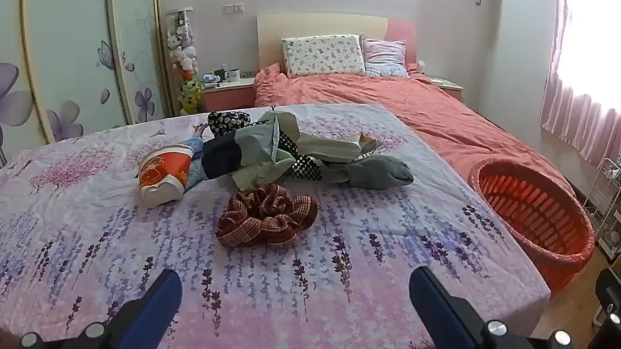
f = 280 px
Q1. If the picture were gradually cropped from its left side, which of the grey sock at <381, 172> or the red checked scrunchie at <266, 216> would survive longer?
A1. the grey sock

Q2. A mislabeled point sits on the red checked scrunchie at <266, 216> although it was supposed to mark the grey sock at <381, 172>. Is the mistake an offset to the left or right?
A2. left

